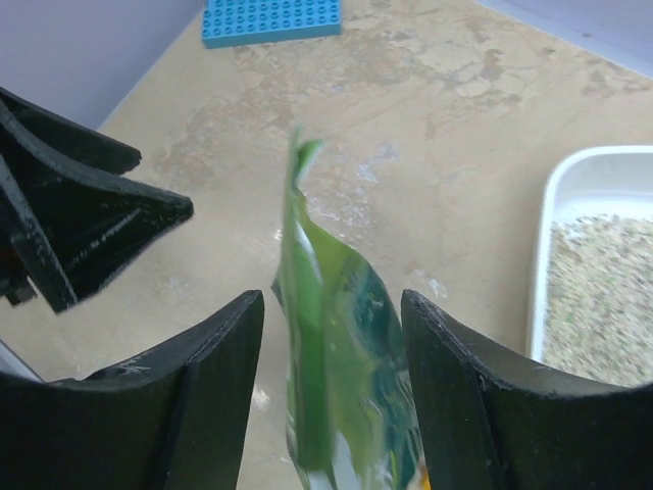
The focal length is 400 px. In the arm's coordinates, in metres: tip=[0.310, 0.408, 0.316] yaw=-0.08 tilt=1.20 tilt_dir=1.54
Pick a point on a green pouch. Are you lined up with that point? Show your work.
Green pouch: at (316, 291)
Spot straight below the gripper: (330, 299)
Offset right in the picture ~ -0.003 m
Offset up in the picture ~ 0.001 m
Picture right, in the arm's axes = (cos(yaw), sin(yaw)) = (cos(-0.08), sin(-0.08)) = (0.997, -0.080)
Picture up, in the arm's axes = (-sin(yaw), cos(yaw)) = (0.080, 0.997)
Move = offset right * picture right + offset up * picture up = -0.003 * (0.997, -0.080) + 0.001 * (0.080, 0.997) = (-0.003, 0.001) m
Target = tip + move = (0.310, 0.408) + (-0.003, 0.001) = (0.307, 0.409) m
Length of the move = sqrt((-0.003)**2 + 0.001**2) = 0.003 m
Lined up (within 0.02 m)? 0.003 < 0.02, so yes
